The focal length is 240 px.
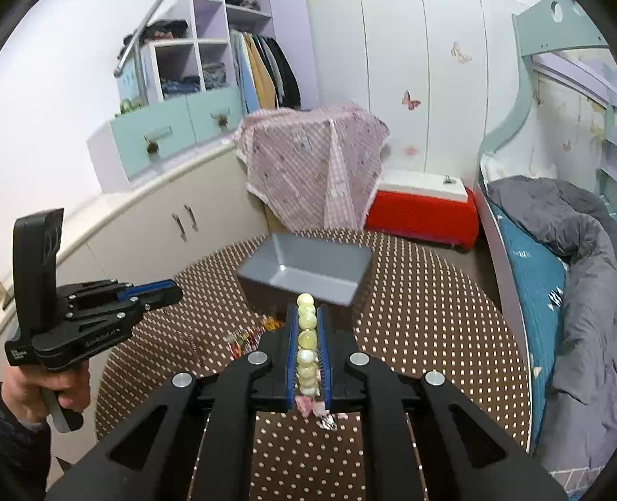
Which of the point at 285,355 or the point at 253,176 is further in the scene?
the point at 253,176

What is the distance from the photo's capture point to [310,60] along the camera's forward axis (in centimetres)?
124.7

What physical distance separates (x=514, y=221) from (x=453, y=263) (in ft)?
1.690

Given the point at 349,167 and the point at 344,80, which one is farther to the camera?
the point at 344,80

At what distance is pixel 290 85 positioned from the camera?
50.77 inches

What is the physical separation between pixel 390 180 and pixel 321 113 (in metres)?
0.591

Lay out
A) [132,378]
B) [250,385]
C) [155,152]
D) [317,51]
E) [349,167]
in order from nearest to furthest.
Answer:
1. [250,385]
2. [132,378]
3. [155,152]
4. [349,167]
5. [317,51]

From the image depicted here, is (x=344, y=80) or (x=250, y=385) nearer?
(x=250, y=385)

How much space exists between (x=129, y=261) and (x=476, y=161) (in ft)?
6.316

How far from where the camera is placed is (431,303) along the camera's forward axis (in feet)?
0.947

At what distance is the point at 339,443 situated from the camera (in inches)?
6.77

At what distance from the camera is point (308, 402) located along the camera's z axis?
20.5 centimetres

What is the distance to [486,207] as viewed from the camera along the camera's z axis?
108.8 centimetres

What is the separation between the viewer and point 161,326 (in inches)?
11.88

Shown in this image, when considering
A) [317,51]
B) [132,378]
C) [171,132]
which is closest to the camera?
[132,378]

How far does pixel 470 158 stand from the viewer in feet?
4.197

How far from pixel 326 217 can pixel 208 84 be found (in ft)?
2.916

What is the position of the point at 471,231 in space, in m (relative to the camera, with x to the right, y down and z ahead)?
(0.986, -0.118, 1.239)

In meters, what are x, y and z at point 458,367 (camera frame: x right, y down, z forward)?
(0.166, 0.129, 0.211)

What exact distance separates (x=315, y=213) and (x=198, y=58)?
0.952 meters

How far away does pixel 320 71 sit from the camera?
1.327m

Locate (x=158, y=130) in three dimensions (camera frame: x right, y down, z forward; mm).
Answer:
(-583, -470, 737)

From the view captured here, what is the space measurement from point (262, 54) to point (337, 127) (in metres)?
0.725
